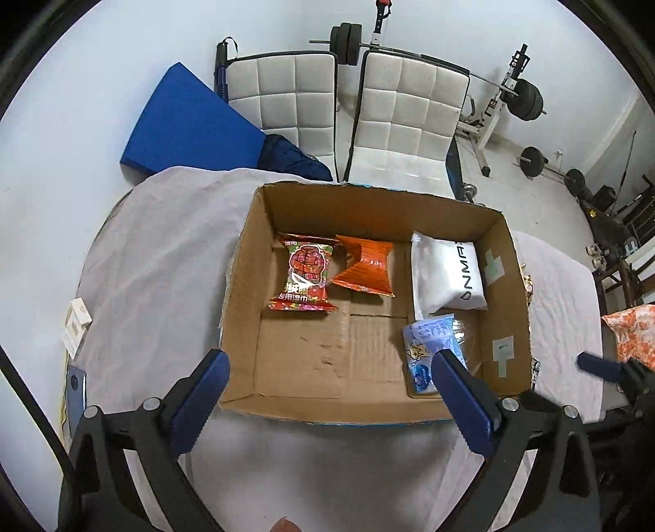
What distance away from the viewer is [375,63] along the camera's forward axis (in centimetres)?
59.3

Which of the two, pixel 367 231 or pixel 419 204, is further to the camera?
pixel 367 231

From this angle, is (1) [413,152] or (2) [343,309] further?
(1) [413,152]

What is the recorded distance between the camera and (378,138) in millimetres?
865

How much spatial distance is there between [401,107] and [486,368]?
87.0 cm

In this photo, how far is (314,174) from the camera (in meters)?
0.785

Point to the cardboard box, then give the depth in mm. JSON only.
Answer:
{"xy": [242, 295], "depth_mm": 255}

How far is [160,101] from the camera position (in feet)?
1.151

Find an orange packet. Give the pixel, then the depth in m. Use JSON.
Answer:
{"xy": [367, 266], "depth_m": 0.302}

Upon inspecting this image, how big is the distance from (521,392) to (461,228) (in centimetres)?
23.8

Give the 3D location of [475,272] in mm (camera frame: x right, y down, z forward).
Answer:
(194, -5, 293)

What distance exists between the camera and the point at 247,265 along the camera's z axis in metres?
0.265

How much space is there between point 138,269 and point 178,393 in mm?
360

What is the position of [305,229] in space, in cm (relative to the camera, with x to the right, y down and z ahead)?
(-3.6, -6.8, 35.6)

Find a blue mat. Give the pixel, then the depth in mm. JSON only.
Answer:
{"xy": [188, 123], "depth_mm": 447}

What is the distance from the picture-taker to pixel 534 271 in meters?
0.364

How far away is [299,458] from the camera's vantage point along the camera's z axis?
245mm

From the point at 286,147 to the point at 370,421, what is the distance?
82.2cm

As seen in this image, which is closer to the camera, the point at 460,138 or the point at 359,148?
the point at 359,148

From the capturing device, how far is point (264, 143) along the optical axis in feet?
2.413

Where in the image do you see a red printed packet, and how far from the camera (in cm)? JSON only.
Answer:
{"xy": [305, 272], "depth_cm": 31.3}
